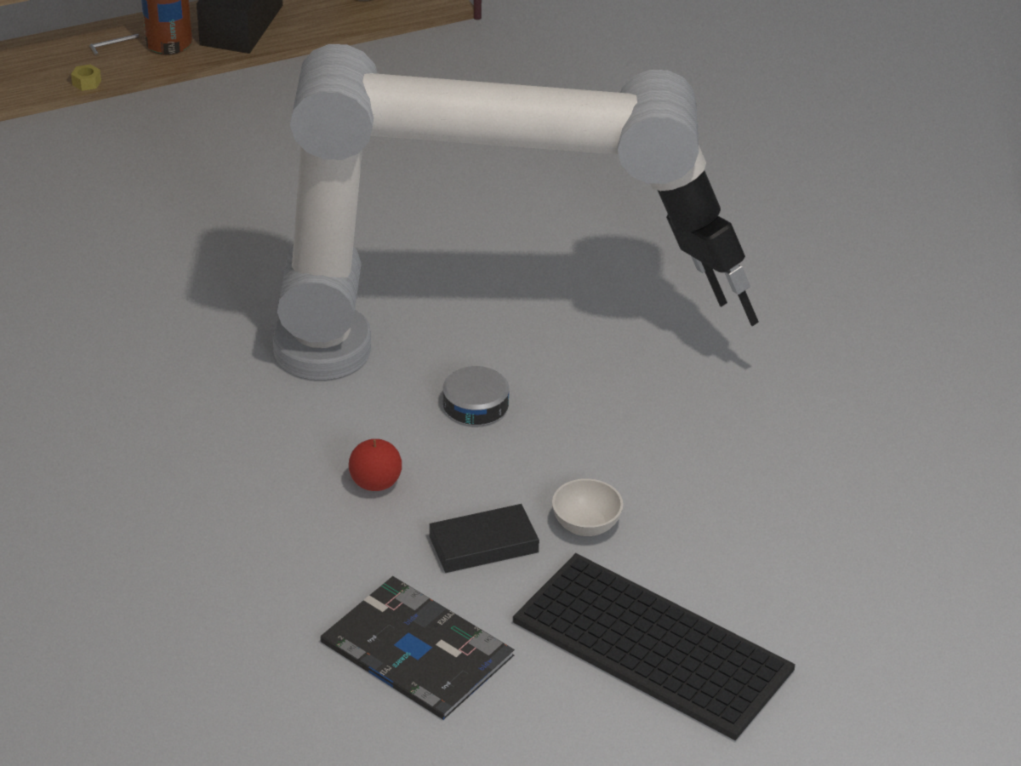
1. For this image, determine the depth of pixel x=476, y=380.
Around 2.87 m.
2. So how far away from us is the can at x=476, y=396 in this picture?
Around 2.85 m.
3. Give the depth of the box at x=483, y=538 relative to the camera.
Around 2.67 m.
